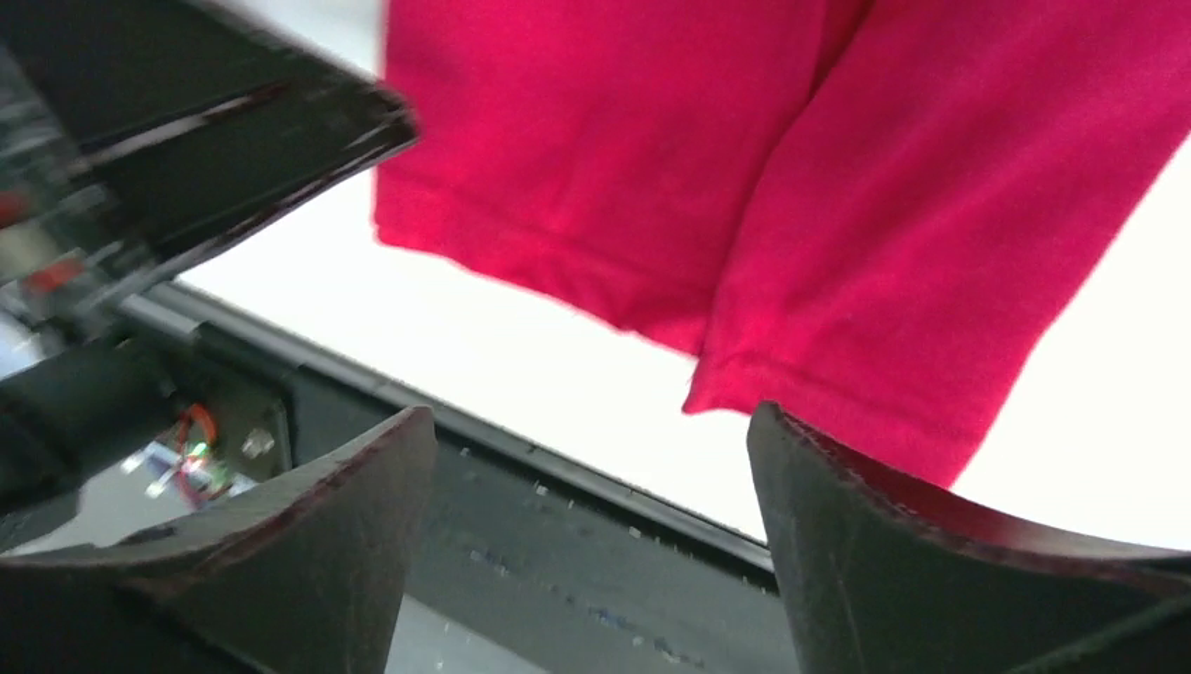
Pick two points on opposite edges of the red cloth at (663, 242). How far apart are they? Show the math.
Physical span ≈ 21.1 cm
Edge pixels: (384, 242), (1108, 242)
Span in pixels = 1108 − 384 = 724 px
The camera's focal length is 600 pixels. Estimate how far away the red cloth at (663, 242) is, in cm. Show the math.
Depth = focal length × physical span ÷ span in pixels = 600 × 21.1 ÷ 724 = 17.5 cm
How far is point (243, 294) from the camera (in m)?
0.284
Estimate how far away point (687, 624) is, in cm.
26.9
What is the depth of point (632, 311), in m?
0.196
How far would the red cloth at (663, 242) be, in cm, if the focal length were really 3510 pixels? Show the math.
Depth = focal length × physical span ÷ span in pixels = 3510 × 21.1 ÷ 724 = 102.3 cm
